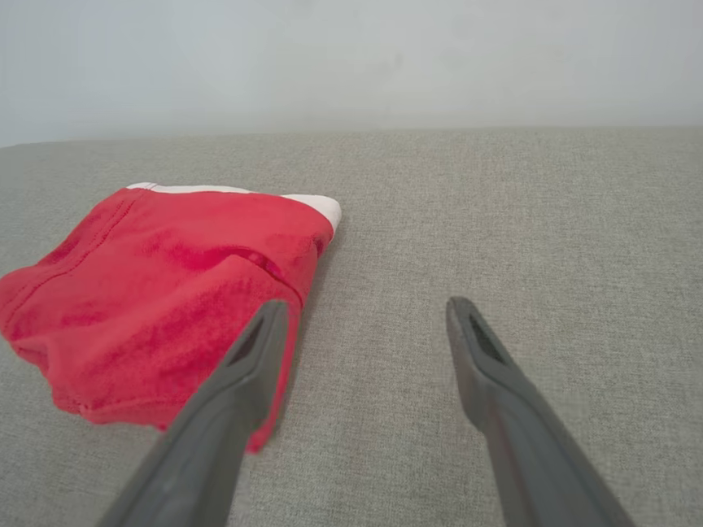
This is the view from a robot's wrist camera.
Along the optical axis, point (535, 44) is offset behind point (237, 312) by 210 millimetres.
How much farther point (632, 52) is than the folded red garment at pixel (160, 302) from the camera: 188 millimetres.
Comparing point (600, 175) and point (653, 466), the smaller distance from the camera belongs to point (653, 466).
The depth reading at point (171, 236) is 228 millimetres.
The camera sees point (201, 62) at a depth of 505 millimetres.
